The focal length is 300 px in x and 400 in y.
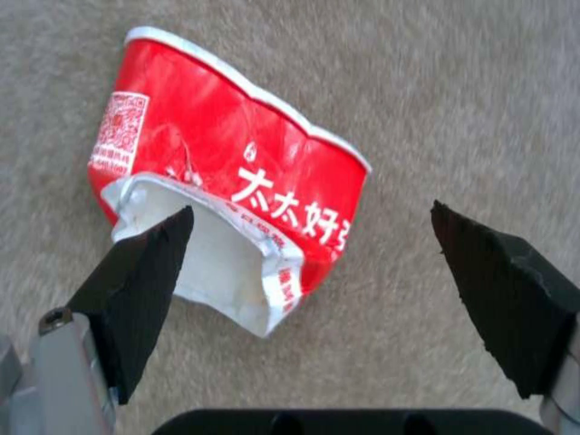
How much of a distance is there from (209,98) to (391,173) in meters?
0.168

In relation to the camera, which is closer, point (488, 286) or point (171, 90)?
point (488, 286)

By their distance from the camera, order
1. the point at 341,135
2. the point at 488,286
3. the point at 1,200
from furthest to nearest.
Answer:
the point at 341,135, the point at 1,200, the point at 488,286

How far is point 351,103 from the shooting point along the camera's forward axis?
26.5cm

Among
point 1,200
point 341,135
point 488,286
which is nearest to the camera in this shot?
point 488,286

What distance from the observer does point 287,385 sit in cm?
23.4

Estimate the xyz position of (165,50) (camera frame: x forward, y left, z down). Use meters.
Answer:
(0.193, 0.082, -0.082)

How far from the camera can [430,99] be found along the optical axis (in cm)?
29.2

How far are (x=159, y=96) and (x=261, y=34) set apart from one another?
9.7cm

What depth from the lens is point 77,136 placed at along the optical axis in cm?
20.0

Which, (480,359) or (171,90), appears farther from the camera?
(480,359)

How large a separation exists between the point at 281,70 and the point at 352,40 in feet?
0.244

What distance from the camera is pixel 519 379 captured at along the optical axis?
0.082 metres

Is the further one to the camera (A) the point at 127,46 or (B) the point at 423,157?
(B) the point at 423,157

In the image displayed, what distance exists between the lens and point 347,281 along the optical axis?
0.254 m

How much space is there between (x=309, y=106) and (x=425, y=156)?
0.402ft

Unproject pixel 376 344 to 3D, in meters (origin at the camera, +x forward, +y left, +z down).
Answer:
(0.259, -0.076, 0.084)

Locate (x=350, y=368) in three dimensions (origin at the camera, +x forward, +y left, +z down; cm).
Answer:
(25.0, -5.1, 9.7)

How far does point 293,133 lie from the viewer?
0.708 feet

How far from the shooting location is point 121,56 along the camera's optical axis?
8.33 inches

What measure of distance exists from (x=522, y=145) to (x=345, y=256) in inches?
9.47

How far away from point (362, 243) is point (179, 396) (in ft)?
0.561

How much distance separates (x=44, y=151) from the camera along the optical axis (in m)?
0.195
